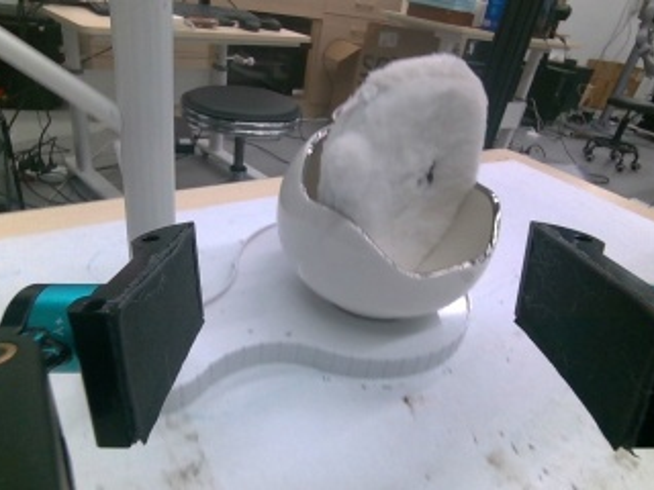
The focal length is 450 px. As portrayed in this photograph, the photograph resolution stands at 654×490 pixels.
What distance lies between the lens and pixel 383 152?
221 millimetres

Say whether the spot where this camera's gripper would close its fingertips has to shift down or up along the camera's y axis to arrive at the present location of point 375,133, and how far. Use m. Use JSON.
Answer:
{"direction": "up", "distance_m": 0.061}

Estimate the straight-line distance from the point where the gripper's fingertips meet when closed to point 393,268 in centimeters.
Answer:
11.2

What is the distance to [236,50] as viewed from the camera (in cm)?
195.3

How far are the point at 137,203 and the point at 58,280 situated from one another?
0.484 feet

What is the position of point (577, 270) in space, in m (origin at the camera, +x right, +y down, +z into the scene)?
(0.048, 0.005, 0.085)

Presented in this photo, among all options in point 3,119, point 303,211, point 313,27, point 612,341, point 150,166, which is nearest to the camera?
point 612,341

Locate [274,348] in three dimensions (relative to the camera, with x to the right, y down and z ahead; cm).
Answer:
(-2.9, 5.8, 24.9)

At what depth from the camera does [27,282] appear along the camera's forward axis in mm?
274

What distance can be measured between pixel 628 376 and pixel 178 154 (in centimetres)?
214.6

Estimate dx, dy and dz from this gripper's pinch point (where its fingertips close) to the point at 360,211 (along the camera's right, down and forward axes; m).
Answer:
(0.009, -0.024, 0.108)

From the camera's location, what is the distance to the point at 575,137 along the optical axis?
138.76 inches

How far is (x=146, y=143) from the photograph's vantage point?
0.164m

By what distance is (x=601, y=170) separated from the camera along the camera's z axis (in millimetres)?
2955

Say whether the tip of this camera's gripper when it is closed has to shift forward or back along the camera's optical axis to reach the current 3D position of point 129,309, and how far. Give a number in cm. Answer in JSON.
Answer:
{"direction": "back", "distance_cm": 4.5}

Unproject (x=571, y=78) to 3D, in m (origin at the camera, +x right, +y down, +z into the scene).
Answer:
(1.971, -1.346, 3.586)

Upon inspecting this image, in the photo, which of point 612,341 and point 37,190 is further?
point 37,190

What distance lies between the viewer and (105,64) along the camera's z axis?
1.599 meters

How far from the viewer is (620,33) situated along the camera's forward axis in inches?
149.96

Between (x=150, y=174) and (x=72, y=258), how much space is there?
0.570 feet

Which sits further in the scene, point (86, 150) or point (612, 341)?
point (86, 150)

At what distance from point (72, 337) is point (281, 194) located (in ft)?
0.650

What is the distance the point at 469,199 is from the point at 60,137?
2054 mm

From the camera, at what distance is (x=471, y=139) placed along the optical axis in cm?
26.2

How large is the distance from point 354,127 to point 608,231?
41.5 centimetres

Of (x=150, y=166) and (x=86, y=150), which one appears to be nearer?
(x=150, y=166)

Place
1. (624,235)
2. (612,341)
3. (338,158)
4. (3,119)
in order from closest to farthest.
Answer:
(612,341) → (338,158) → (624,235) → (3,119)
